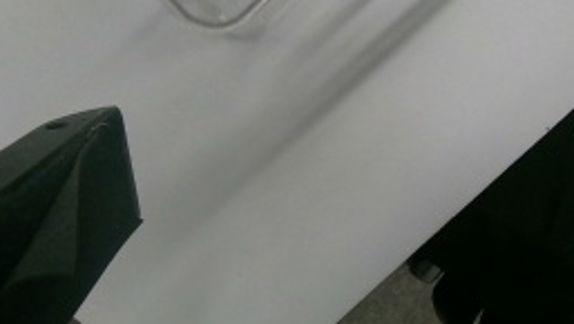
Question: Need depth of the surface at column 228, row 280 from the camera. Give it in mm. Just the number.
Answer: 206

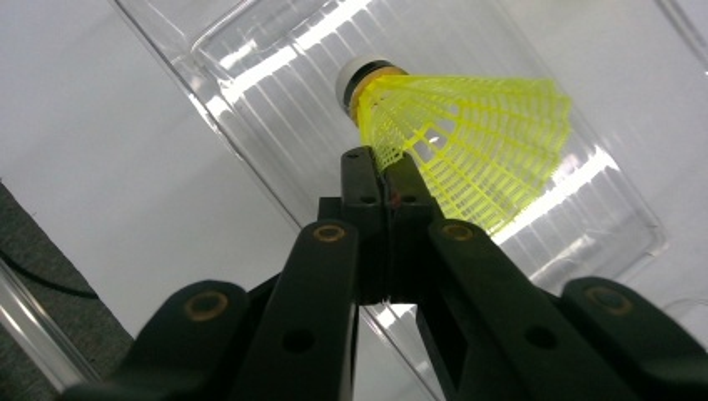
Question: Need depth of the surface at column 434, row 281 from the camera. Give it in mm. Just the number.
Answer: 79

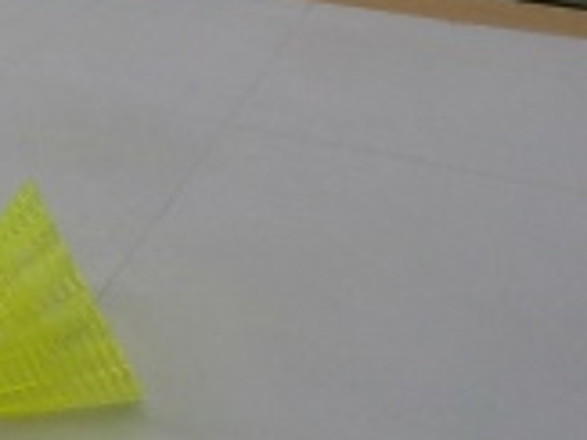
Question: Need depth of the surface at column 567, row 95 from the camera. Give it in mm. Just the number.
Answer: 381

